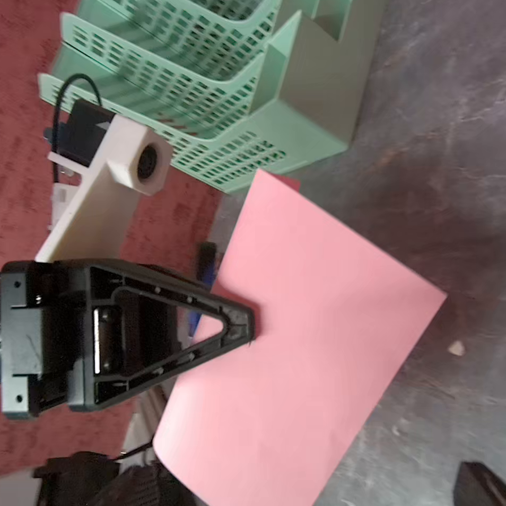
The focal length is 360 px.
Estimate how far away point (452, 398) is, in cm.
20.7
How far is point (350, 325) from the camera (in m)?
0.172
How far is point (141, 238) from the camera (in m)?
0.677
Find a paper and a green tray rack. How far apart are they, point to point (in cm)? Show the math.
Paper: pixel (269, 411), depth ≈ 18.0 cm
Green tray rack: pixel (272, 118), depth ≈ 34.3 cm
Offset across the image ≈ 20.8 cm
Depth offset = 34.3 - 18.0 = 16.3 cm
Straight-line distance = √(offset across the image² + depth offset²) = √(20.8² + 16.3²) = 26.4 cm
